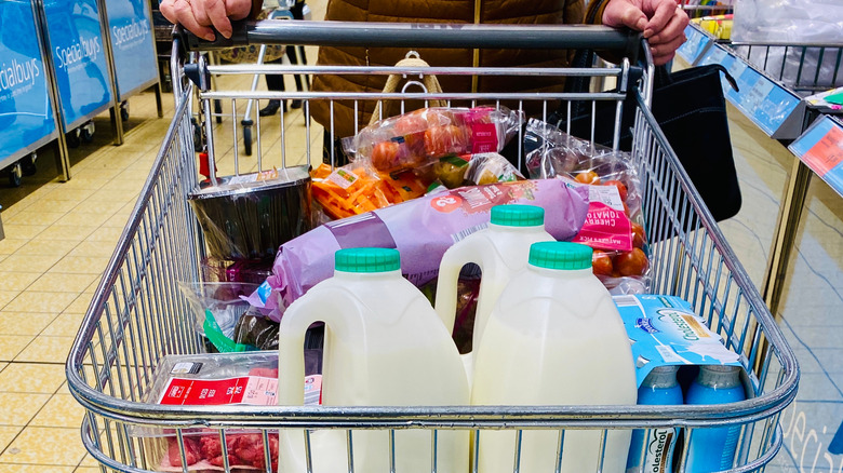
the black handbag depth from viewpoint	50.8 inches
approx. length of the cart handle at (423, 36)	17.6 inches
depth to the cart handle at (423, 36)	44.5 inches
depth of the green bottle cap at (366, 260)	30.7 inches
